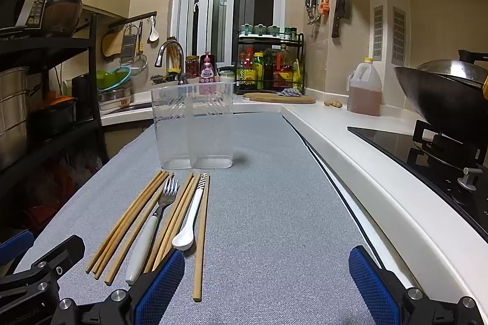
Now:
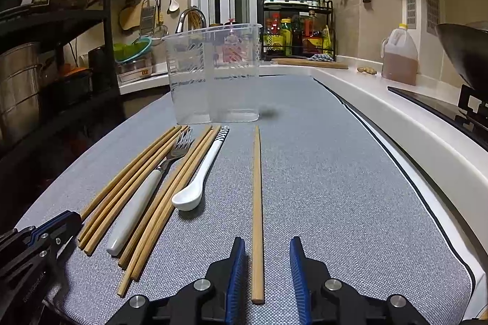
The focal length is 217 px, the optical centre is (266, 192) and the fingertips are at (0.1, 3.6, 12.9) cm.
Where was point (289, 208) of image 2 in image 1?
[257, 246]
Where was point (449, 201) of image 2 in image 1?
[384, 233]
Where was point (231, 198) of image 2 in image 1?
[215, 239]
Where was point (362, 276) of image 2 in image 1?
[308, 291]
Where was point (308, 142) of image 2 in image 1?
[273, 189]
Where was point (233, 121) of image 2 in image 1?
[210, 167]
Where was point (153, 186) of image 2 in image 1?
[153, 229]
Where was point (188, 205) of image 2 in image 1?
[185, 247]
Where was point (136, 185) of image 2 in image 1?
[137, 228]
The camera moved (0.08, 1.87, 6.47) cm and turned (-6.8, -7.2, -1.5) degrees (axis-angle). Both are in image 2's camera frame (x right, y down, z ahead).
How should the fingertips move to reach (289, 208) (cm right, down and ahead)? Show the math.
Match in image 1: (257, 246)
Lens distortion: too large to triangulate
Depth by eye ≈ 16.3 cm
Right of the camera = (x − centre x) × depth / focal length = (289 − 266) × 16.3 / 217 = 1.7 cm
Down from the camera = (y − centre y) × depth / focal length = (208 − 192) × 16.3 / 217 = 1.2 cm
Offset = (right, down, depth) − fingertips = (1.7, 1.2, 16.3) − (0.1, 3.6, 12.9) = (1.6, -2.4, 3.4) cm
Would the fingertips close on that exact spot? no
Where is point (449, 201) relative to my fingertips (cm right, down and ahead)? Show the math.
Match in image 1: (384, 233)
Lens distortion: too large to triangulate
Depth by eye ≈ 15.0 cm
Right of the camera ≈ 17.4 cm
Down from the camera ≈ 0.9 cm
Offset = (right, down, depth) − fingertips = (17.4, 0.9, 15.0) − (0.1, 3.6, 12.9) = (17.3, -2.7, 2.1) cm
Would the fingertips close on that exact spot? no
